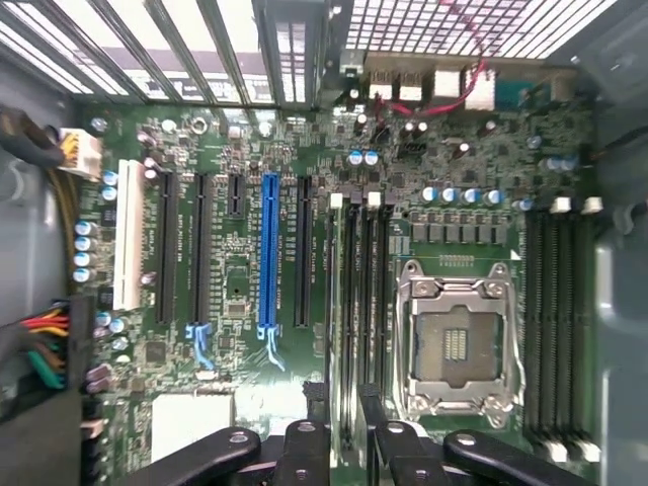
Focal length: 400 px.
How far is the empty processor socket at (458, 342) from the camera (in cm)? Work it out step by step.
Real span ≈ 8.3 cm
Endpoints: (457, 414), (460, 278)
Span in the image = sqrt((460 - 457)^2 + (414 - 278)^2) = 136 px
Distance from the camera = focal length * real span / span in the image = 400 * 8.3 / 136 = 24.4 cm
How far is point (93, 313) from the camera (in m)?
0.23
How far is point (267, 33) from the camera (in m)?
0.16
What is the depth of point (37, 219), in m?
0.21
